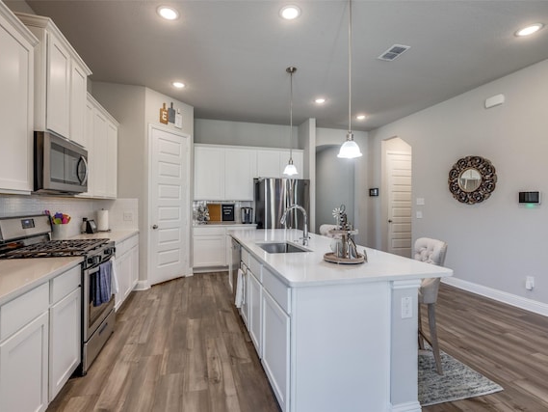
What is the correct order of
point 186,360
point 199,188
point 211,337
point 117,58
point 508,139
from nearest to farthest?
point 186,360 → point 211,337 → point 117,58 → point 508,139 → point 199,188

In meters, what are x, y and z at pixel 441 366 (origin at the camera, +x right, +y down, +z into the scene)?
(1.29, 1.24, 2.14)

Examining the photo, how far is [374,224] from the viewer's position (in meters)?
6.23

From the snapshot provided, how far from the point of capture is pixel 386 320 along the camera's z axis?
1.60 m

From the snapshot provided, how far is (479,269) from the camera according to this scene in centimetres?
395

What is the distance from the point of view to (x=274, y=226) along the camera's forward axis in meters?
5.03

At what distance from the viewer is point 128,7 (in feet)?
7.41

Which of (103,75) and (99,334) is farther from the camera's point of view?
(103,75)

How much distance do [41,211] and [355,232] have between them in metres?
2.78

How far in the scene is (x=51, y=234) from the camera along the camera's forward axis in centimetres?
250

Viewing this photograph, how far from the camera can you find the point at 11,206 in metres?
2.01

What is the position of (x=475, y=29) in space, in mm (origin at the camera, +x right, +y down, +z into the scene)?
(1909, -1679, 2652)

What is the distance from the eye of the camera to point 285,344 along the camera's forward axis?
1.50m

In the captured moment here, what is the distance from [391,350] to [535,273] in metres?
2.97

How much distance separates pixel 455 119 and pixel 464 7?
2.35 metres

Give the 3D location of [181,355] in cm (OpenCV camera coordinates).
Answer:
(-79, 126, 224)

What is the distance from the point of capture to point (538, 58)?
127 inches

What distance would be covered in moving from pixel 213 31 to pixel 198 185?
2.82 m

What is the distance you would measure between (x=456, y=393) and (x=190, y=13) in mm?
3611

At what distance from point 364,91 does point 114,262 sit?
397 cm

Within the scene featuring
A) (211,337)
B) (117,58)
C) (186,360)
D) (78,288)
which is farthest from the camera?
(117,58)

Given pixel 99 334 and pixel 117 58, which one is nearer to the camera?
pixel 99 334

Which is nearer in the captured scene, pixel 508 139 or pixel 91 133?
pixel 91 133
